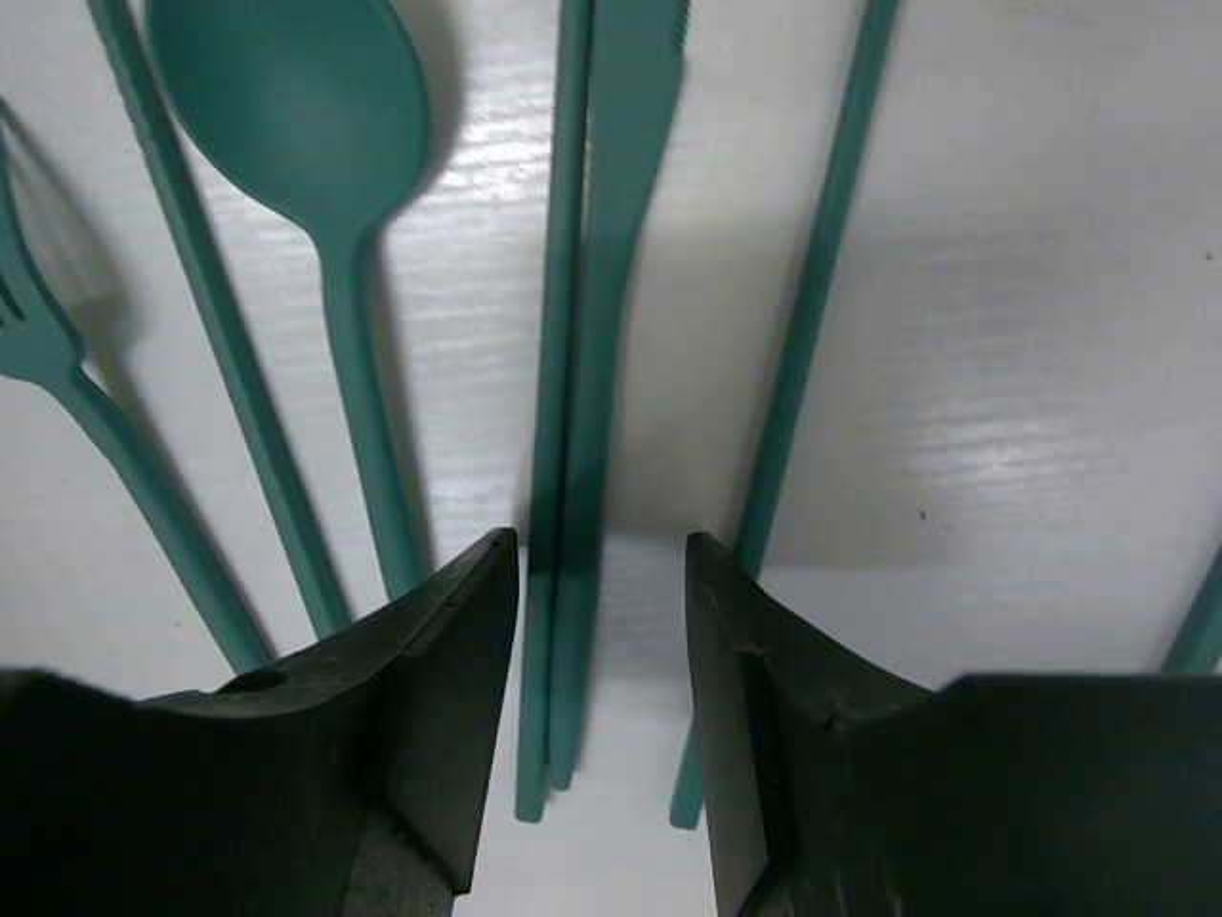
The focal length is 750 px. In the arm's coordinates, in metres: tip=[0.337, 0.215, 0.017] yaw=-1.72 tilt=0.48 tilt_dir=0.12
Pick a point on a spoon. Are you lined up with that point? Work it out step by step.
Spoon: pixel (298, 94)
Spot straight below the gripper: (599, 545)
Error right in the image: about -0.043 m
Error up in the image: about 0.082 m
Image right, in the arm's axes = (cos(yaw), sin(yaw)) = (cos(-1.72), sin(-1.72)) = (-0.149, -0.989)
Image up, in the arm's axes = (-sin(yaw), cos(yaw)) = (0.989, -0.149)
Move = error right * image right + error up * image up = -0.043 * (-0.149, -0.989) + 0.082 * (0.989, -0.149) = (0.088, 0.030) m
Goal = tip + move = (0.337, 0.215) + (0.088, 0.030) = (0.425, 0.245) m
Distance to move = sqrt(0.088^2 + 0.030^2) = 0.093 m
Lined up (within 0.02 m)? 0.093 >= 0.02, so no
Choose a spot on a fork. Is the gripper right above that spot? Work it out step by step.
Fork: pixel (41, 342)
Spot straight below the gripper: (599, 545)
Error right in the image: about -0.099 m
Error up in the image: about 0.042 m
Image right, in the arm's axes = (cos(yaw), sin(yaw)) = (cos(-1.72), sin(-1.72)) = (-0.149, -0.989)
Image up, in the arm's axes = (-sin(yaw), cos(yaw)) = (0.989, -0.149)
Move = error right * image right + error up * image up = -0.099 * (-0.149, -0.989) + 0.042 * (0.989, -0.149) = (0.056, 0.092) m
Goal = tip + move = (0.337, 0.215) + (0.056, 0.092) = (0.393, 0.307) m
Distance to move = sqrt(0.056^2 + 0.092^2) = 0.108 m
Lined up (within 0.02 m)? 0.108 >= 0.02, so no
